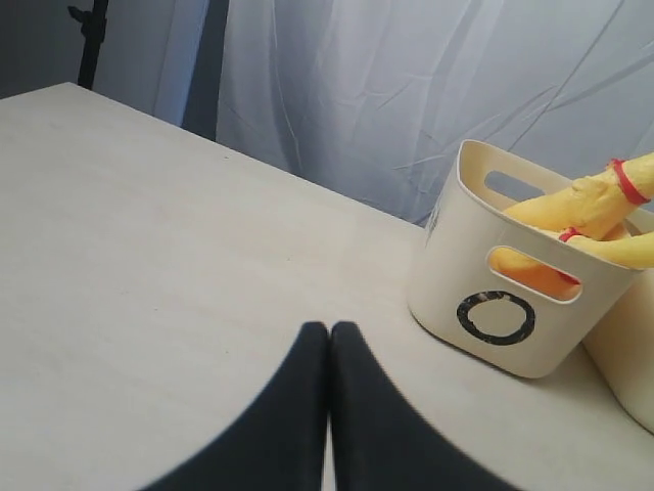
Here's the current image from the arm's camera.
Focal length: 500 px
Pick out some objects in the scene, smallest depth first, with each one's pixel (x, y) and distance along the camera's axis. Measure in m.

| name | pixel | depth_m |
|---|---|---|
| beige plastic bin | [453, 293] | 0.460 |
| yellow rubber chicken | [589, 214] | 0.493 |
| beige plastic bin | [621, 344] | 0.511 |

